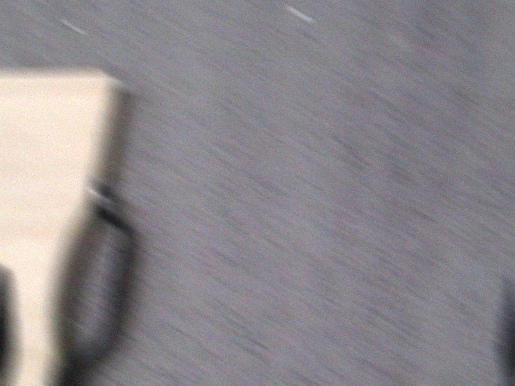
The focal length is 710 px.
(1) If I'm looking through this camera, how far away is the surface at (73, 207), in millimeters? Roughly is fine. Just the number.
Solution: 345
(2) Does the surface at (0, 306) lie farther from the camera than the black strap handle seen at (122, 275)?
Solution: no
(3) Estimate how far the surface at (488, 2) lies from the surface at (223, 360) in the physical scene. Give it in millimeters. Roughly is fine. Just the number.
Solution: 313
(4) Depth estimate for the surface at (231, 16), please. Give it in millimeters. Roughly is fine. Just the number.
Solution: 472
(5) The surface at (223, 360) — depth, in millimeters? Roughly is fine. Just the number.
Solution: 313
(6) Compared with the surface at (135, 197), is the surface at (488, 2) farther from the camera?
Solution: yes
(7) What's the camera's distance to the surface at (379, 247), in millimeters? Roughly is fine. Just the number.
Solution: 349
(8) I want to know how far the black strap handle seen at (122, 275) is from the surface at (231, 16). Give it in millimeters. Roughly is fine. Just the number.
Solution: 214
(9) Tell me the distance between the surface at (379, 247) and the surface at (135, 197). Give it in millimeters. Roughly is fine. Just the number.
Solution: 127
